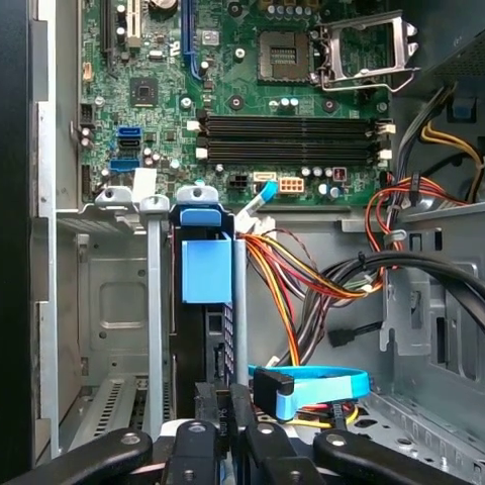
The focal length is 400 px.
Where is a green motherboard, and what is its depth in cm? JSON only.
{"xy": [178, 73], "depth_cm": 31.3}
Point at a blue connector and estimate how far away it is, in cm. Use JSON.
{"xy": [119, 166], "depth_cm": 30.4}
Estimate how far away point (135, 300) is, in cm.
32.0
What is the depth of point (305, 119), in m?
0.315
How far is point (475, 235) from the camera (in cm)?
23.6
